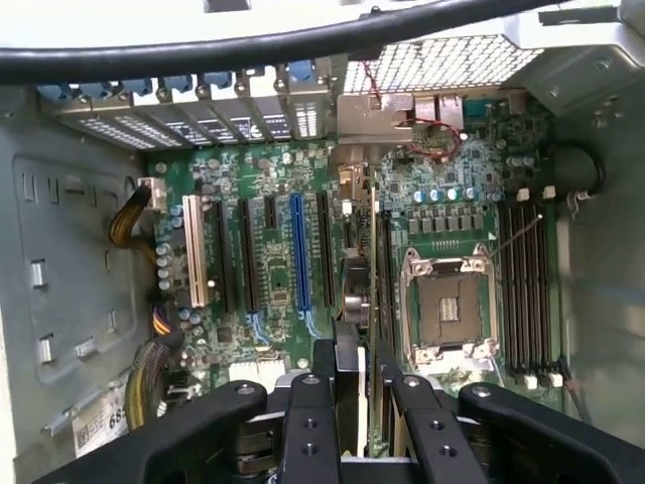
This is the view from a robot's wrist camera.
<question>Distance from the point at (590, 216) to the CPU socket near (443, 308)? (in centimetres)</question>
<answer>About 12.4 centimetres.</answer>
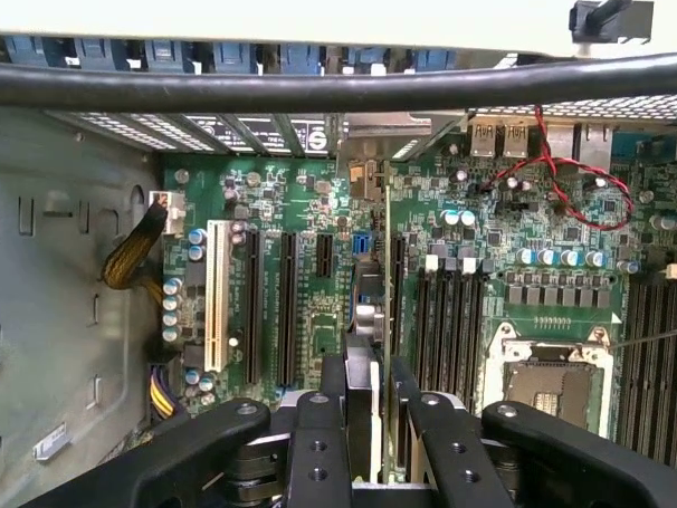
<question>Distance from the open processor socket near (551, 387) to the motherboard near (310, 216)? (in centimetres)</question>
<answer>About 17.6 centimetres.</answer>
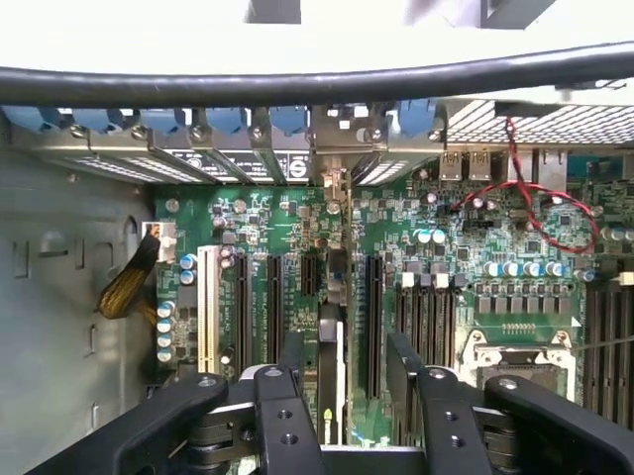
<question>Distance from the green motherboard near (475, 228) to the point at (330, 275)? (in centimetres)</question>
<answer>About 11.3 centimetres.</answer>
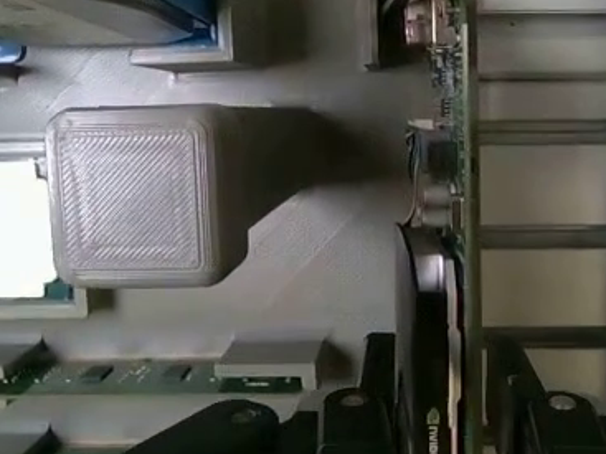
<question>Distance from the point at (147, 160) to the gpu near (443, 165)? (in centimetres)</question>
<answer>About 8.8 centimetres.</answer>
